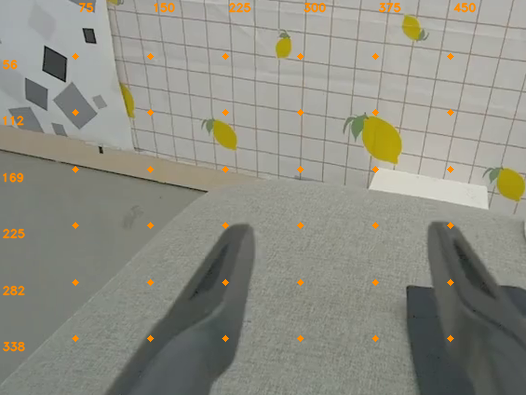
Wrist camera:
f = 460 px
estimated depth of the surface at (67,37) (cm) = 102.2
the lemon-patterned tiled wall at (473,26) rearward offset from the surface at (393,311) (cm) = 45.2
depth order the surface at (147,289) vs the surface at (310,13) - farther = surface at (310,13)
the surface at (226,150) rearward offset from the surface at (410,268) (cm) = 71.5
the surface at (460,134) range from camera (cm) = 80.5
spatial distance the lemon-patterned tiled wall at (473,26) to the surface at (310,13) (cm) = 27.9
